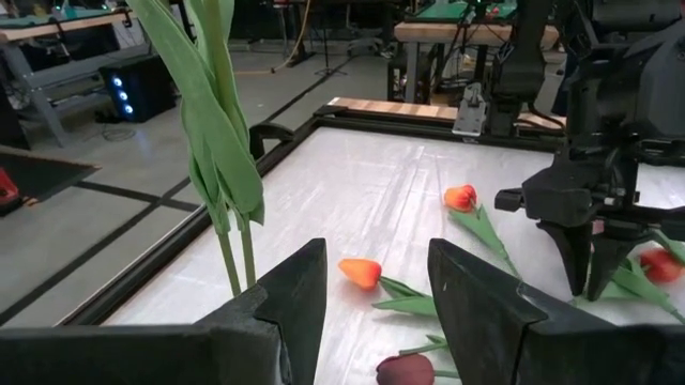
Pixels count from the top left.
Measured from the fingertips, the flower at pixel (402,369) is 20.7cm away.
Distance from the claw tips to the orange tulip at pixel (360,268) is estimated at 26.3cm.
